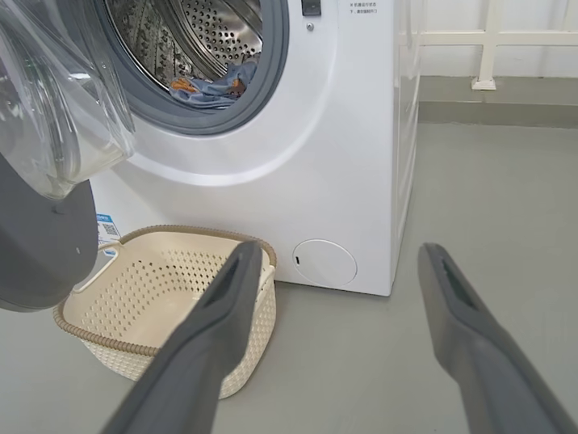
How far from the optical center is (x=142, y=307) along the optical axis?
69.0 centimetres

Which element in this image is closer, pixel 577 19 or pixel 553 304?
pixel 553 304

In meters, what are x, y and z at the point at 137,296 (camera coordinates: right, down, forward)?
(-0.244, 0.127, 0.681)

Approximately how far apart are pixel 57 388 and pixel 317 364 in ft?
1.224

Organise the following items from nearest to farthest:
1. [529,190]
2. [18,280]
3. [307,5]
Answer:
1. [18,280]
2. [307,5]
3. [529,190]

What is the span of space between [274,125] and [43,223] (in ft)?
0.952

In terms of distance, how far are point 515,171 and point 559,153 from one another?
0.520 feet

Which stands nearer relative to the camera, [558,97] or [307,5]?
[307,5]

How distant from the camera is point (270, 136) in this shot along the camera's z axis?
527 mm

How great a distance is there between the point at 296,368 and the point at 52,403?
0.340 meters

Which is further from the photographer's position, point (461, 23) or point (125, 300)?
point (461, 23)

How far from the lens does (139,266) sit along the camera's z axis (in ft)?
2.212

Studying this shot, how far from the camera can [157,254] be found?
2.241 ft

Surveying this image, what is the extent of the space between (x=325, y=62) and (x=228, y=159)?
208 millimetres

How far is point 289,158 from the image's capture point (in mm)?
519

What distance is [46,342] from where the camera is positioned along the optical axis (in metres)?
0.684

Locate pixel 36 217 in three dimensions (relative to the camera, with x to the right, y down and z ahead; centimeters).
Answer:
(-17.8, 0.0, 29.7)

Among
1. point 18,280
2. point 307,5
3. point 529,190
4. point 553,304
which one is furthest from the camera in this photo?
point 529,190

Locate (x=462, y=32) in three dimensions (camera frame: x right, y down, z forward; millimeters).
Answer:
(484, -516, 1043)

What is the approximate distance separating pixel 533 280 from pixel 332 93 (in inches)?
18.40

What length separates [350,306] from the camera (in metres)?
0.642

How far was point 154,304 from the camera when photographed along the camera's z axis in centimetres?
70.4

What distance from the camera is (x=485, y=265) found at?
26.29 inches
